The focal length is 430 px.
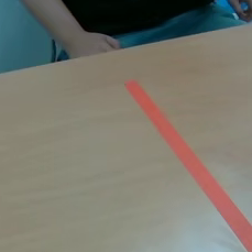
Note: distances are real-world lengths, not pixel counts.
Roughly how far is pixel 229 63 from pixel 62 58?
557 mm

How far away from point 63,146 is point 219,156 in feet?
0.598

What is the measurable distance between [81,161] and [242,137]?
0.194 meters

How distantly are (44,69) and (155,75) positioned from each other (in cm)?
16.8

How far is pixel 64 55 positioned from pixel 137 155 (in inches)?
26.49

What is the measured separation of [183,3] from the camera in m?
1.082

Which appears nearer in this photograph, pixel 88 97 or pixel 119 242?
pixel 119 242

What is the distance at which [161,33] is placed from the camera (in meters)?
1.063

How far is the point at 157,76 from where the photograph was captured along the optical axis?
2.116ft

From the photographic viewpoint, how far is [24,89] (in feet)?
2.041

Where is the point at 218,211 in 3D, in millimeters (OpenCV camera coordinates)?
(92, 86, 433)

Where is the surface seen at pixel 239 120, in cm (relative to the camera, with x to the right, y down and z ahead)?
(14.1, -0.6, 55.7)

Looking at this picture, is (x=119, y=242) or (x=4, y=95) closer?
(x=119, y=242)

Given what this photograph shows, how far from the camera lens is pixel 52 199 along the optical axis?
0.446 meters

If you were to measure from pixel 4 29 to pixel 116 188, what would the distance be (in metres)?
0.795

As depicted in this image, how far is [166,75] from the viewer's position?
2.125ft

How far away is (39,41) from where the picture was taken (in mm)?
1206

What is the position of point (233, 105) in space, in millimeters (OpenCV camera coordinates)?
(140, -26, 585)

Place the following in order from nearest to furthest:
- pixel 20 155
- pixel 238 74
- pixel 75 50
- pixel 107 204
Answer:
pixel 107 204
pixel 20 155
pixel 238 74
pixel 75 50

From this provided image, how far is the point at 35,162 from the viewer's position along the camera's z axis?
0.494 m

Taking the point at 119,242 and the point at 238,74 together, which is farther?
the point at 238,74

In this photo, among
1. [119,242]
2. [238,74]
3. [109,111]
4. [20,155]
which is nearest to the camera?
[119,242]

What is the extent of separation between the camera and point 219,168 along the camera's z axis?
484 mm
